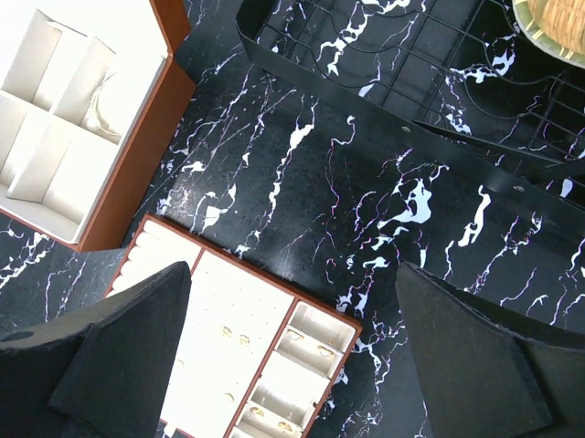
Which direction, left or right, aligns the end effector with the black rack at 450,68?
right

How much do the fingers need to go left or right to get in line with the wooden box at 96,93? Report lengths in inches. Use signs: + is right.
-7

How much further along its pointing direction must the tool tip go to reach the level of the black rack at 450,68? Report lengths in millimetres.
235

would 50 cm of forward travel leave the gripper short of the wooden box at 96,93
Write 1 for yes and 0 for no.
0

